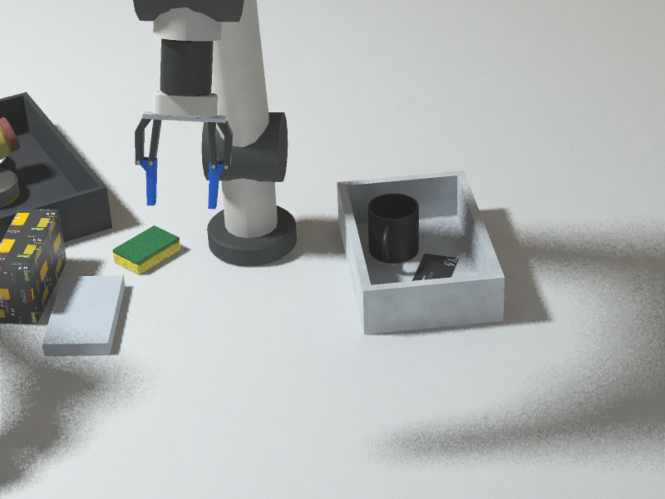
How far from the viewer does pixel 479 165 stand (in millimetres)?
2546

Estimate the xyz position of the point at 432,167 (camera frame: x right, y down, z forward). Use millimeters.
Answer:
(167, -136, 2545)

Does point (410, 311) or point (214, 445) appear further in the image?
point (410, 311)

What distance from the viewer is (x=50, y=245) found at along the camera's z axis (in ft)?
7.40

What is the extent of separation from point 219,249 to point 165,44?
605 millimetres

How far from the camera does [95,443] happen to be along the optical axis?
198.3 cm

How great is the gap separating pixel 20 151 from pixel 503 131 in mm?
834

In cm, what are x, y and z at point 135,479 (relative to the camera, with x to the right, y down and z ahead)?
(-24.8, 28.9, 192.2)

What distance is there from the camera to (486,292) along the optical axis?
2146mm

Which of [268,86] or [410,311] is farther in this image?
[268,86]

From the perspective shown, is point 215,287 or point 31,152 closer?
point 215,287

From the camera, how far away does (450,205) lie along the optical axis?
2.40 meters

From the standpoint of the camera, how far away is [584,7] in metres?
3.05

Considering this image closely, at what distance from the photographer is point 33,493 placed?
1.91m

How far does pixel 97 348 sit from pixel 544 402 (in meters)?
0.62

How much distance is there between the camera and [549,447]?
1945 mm

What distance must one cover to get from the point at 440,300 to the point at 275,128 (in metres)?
0.35
